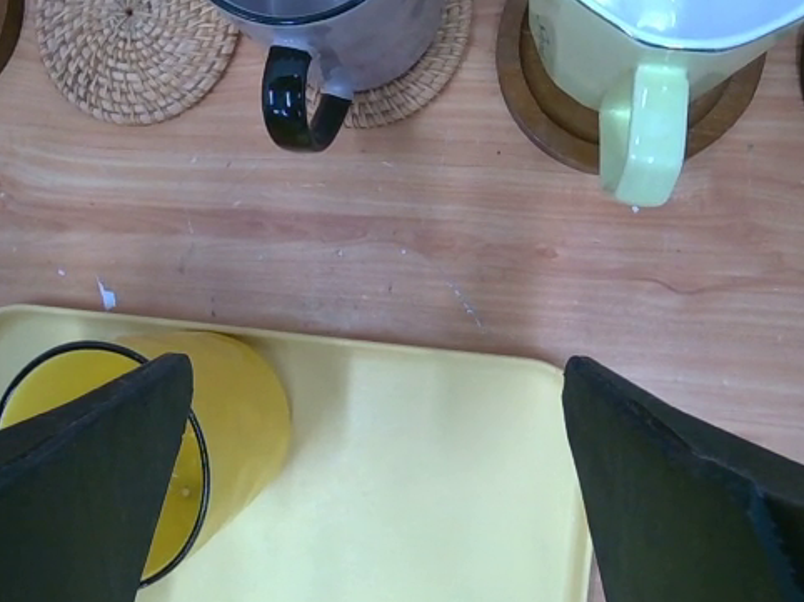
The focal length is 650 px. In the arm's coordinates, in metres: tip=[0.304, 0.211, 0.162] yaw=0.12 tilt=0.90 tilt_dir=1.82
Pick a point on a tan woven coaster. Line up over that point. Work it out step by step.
Tan woven coaster: at (134, 44)
Spot straight below the gripper: (436, 339)
Offset right in the picture ≈ -0.144 m
Offset up in the picture ≈ 0.140 m
Picture right, in the arm's axes = (cos(yaw), sin(yaw)) = (cos(0.12), sin(0.12)) = (0.993, 0.120)
Picture up, in the arm's axes = (-sin(yaw), cos(yaw)) = (-0.120, 0.993)
Move = offset right × picture right + offset up × picture up = -0.144 × (0.993, 0.120) + 0.140 × (-0.120, 0.993) = (-0.160, 0.122) m
Target = tip + move = (0.304, 0.211) + (-0.160, 0.122) = (0.144, 0.333) m
Distance to move = √((-0.160)² + 0.122²) = 0.201 m
Lined up already (within 0.02 m)? 0.201 ≥ 0.02, so no
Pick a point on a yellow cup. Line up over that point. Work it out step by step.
Yellow cup: at (234, 442)
Spot straight below the gripper: (436, 339)
Offset right in the picture ≈ -0.070 m
Offset up in the picture ≈ -0.036 m
Picture right, in the arm's axes = (cos(yaw), sin(yaw)) = (cos(0.12), sin(0.12)) = (0.993, 0.120)
Picture up, in the arm's axes = (-sin(yaw), cos(yaw)) = (-0.120, 0.993)
Move = offset right × picture right + offset up × picture up = -0.070 × (0.993, 0.120) + (-0.036) × (-0.120, 0.993) = (-0.065, -0.044) m
Target = tip + move = (0.304, 0.211) + (-0.065, -0.044) = (0.239, 0.167) m
Distance to move = √((-0.065)² + (-0.044)²) = 0.078 m
Lined up already (within 0.02 m)? 0.078 ≥ 0.02, so no
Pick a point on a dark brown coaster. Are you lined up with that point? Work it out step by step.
Dark brown coaster: at (561, 125)
Spot straight below the gripper: (436, 339)
Offset right in the picture ≈ 0.054 m
Offset up in the picture ≈ 0.092 m
Picture right, in the arm's axes = (cos(yaw), sin(yaw)) = (cos(0.12), sin(0.12)) = (0.993, 0.120)
Picture up, in the arm's axes = (-sin(yaw), cos(yaw)) = (-0.120, 0.993)
Move = offset right × picture right + offset up × picture up = 0.054 × (0.993, 0.120) + 0.092 × (-0.120, 0.993) = (0.043, 0.098) m
Target = tip + move = (0.304, 0.211) + (0.043, 0.098) = (0.347, 0.309) m
Distance to move = √(0.043² + 0.098²) = 0.107 m
Lined up (within 0.02 m)? 0.107 ≥ 0.02, so no
